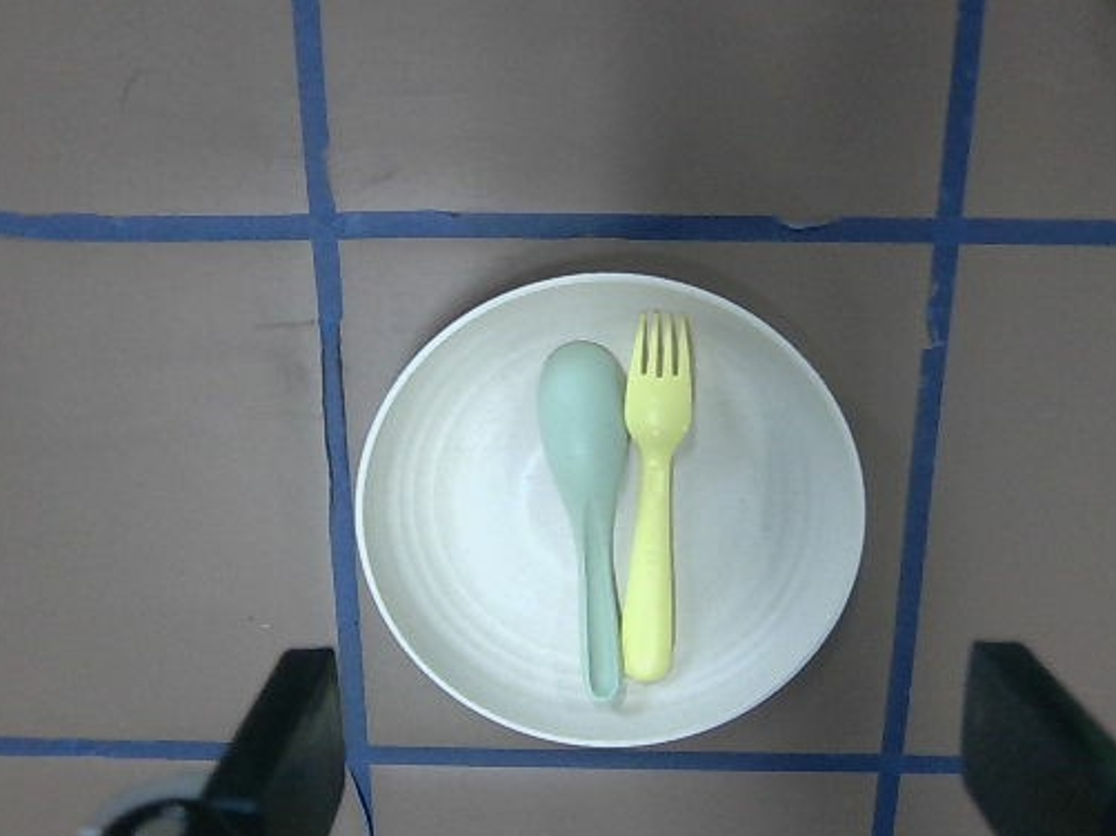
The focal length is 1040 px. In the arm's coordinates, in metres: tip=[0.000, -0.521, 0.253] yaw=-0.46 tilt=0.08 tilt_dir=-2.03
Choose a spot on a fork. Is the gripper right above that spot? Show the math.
Fork: at (659, 374)
Where the gripper would land: (619, 333)
Error right in the picture ~ 0.015 m
Error up in the picture ~ -0.014 m
Picture right, in the arm's axes = (cos(yaw), sin(yaw)) = (cos(-0.46), sin(-0.46)) = (0.896, -0.444)
Picture up, in the arm's axes = (-sin(yaw), cos(yaw)) = (0.444, 0.896)
Move = error right * picture right + error up * picture up = 0.015 * (0.896, -0.444) + (-0.014) * (0.444, 0.896) = (0.007, -0.019) m
New position = tip + move = (0.000, -0.521) + (0.007, -0.019) = (0.007, -0.540) m
Length of the move = sqrt(0.007**2 + (-0.019)**2) = 0.02025 m
Lined up (within 0.02 m)? 0.02025 >= 0.02, so no
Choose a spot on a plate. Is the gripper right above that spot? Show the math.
Plate: at (461, 525)
Where the gripper would land: (619, 333)
Error right in the picture ~ -0.066 m
Error up in the picture ~ -0.079 m
Picture right, in the arm's axes = (cos(yaw), sin(yaw)) = (cos(-0.46), sin(-0.46)) = (0.896, -0.444)
Picture up, in the arm's axes = (-sin(yaw), cos(yaw)) = (0.444, 0.896)
Move = error right * picture right + error up * picture up = -0.066 * (0.896, -0.444) + (-0.079) * (0.444, 0.896) = (-0.094, -0.041) m
New position = tip + move = (0.000, -0.521) + (-0.094, -0.041) = (-0.094, -0.562) m
Length of the move = sqrt((-0.094)**2 + (-0.041)**2) = 0.103 m
Lined up (within 0.02 m)? 0.103 >= 0.02, so no
